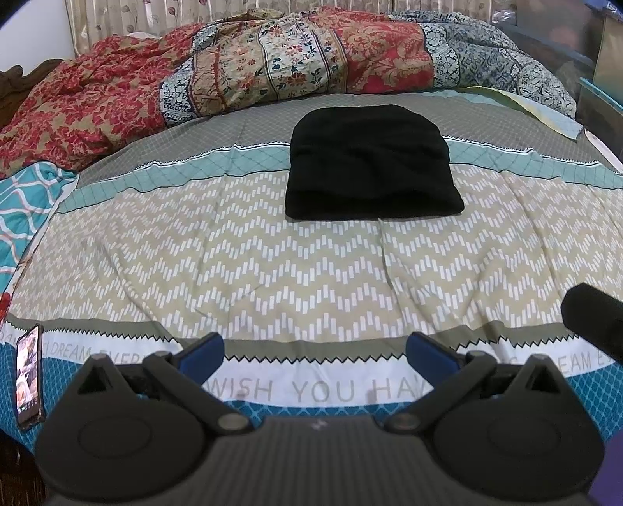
The spot at (365, 407) appears at a camera distance of 207 millimetres.
From the lens, the spot at (359, 110) is about 385 millimetres away.
The distance between the lens and the spot at (516, 345) is 220 millimetres.
Along the camera's viewing axis, the spot at (447, 110) is 512 millimetres out.
The distance from the camera to the spot at (363, 220) exceeds that to the spot at (459, 342) by 112 millimetres.
